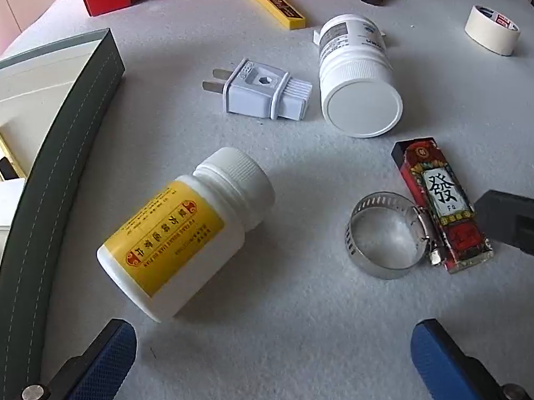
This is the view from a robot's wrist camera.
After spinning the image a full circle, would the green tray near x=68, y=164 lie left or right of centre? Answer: left
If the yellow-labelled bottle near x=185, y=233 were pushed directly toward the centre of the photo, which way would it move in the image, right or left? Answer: right
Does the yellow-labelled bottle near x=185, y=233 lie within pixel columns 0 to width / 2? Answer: yes
